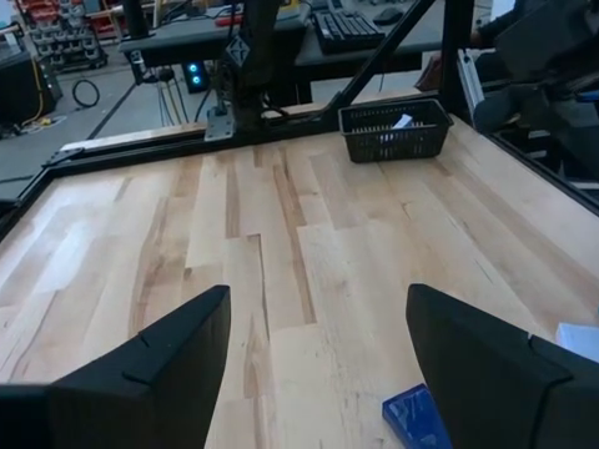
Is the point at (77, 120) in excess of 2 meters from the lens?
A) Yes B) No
A)
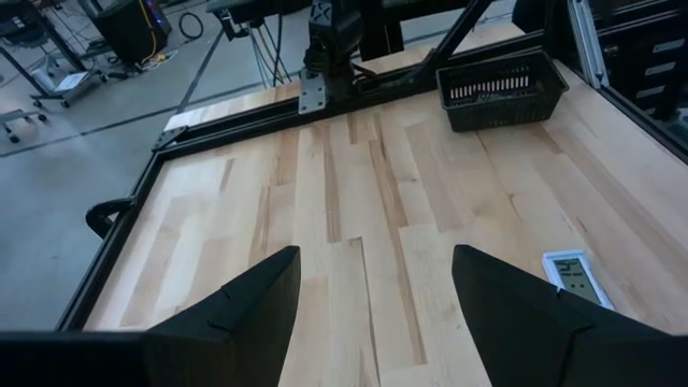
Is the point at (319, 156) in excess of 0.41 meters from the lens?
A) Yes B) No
A)
